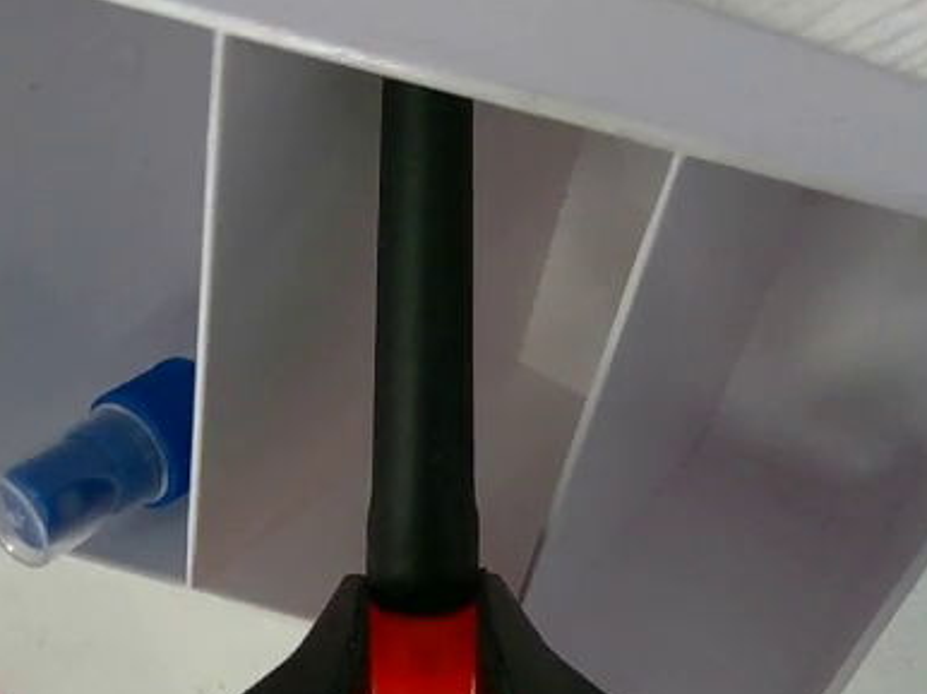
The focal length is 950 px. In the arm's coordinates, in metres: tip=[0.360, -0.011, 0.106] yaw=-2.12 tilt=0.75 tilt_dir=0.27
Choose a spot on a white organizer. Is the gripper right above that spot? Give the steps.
White organizer: pixel (788, 277)
Going straight down, the gripper lands at: (663, 399)
Gap right in the picture ≈ 0.026 m
Gap up in the picture ≈ 0.032 m
Picture right, in the arm's axes = (cos(yaw), sin(yaw)) = (cos(-2.12), sin(-2.12)) = (-0.522, -0.853)
Picture up, in the arm's axes = (-sin(yaw), cos(yaw)) = (0.853, -0.522)
Move = gap right × picture right + gap up × picture up = 0.026 × (-0.522, -0.853) + 0.032 × (0.853, -0.522) = (0.014, -0.039) m
Goal = tip + move = (0.360, -0.011) + (0.014, -0.039) = (0.374, -0.050) m
Length of the move = √(0.014² + (-0.039)²) = 0.041 m
Lined up (within 0.02 m)? 0.041 ≥ 0.02, so no
